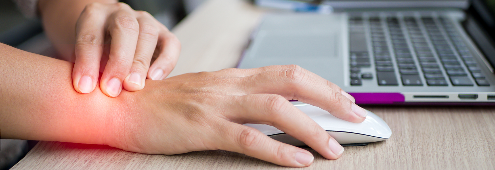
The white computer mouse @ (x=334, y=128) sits 21.6 cm from the camera.
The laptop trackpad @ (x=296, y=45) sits 35.4 cm from the camera.
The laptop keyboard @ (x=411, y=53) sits 30.9 cm from the camera.
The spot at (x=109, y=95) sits 23.5 cm from the camera.
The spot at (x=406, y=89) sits 25.2 cm from the camera.
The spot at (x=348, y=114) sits 22.2 cm from the camera.
